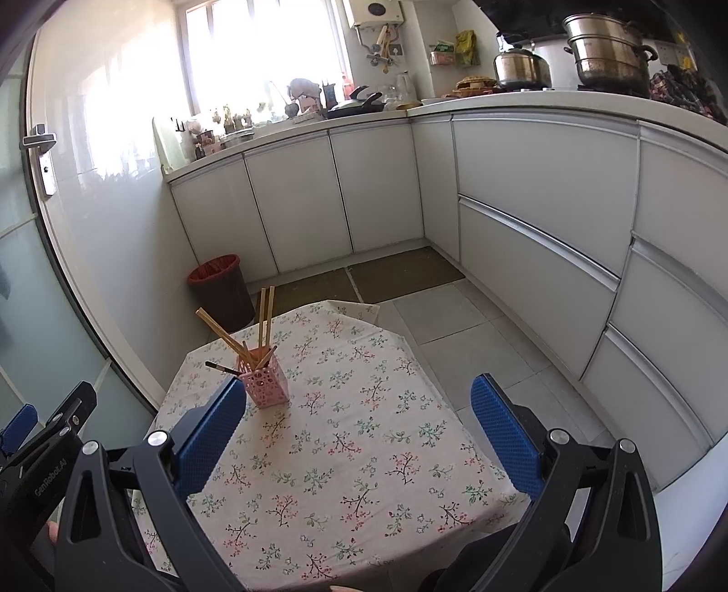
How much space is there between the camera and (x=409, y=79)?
4.392ft

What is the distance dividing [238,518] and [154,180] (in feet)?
4.193

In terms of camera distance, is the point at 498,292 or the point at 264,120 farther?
the point at 264,120

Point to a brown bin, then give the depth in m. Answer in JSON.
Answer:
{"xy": [221, 292], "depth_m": 1.111}

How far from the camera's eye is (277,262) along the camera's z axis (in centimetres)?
140.2

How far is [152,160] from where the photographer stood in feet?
2.900

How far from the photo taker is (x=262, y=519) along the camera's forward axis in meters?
0.322

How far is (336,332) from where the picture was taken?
0.681 meters

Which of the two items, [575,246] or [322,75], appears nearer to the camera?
[575,246]

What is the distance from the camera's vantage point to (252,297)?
1444mm

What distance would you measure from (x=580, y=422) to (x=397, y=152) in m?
1.335

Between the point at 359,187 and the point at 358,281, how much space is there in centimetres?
46.6

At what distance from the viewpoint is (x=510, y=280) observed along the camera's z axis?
844mm

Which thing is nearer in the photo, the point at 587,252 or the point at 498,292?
the point at 587,252

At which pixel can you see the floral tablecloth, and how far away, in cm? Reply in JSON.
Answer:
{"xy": [355, 437], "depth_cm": 43.9}

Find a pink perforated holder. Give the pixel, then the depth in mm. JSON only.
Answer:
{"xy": [266, 387], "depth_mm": 498}

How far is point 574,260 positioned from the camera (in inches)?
20.66

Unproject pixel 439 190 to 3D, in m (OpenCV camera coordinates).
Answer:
(0.357, -0.494, 1.146)

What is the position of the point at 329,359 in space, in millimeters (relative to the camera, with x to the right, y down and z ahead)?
(-66, 130, 612)

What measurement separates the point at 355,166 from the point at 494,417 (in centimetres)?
132.6

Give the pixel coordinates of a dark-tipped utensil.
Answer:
(223,368)
